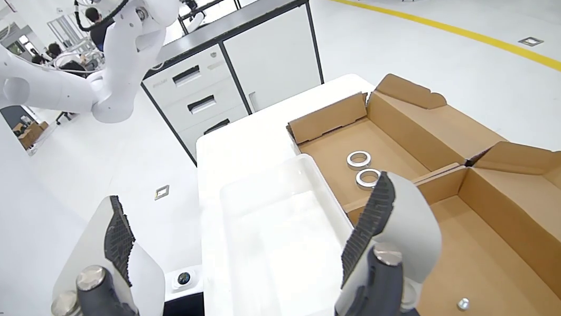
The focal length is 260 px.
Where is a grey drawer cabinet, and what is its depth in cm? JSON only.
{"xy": [222, 81], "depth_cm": 108.4}
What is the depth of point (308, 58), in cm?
107.8
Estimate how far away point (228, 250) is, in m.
0.440
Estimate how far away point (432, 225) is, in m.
0.076
